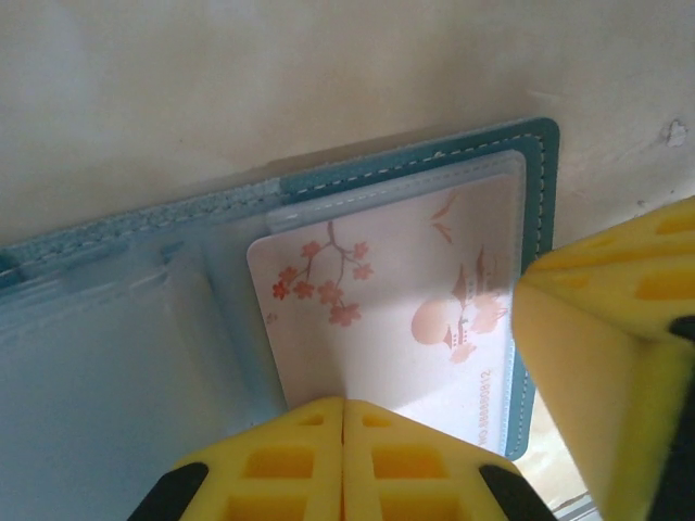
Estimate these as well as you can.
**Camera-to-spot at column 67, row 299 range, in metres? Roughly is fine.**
0.07 m

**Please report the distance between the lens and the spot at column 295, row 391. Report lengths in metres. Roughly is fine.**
0.09 m

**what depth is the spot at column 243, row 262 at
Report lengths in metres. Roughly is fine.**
0.07 m

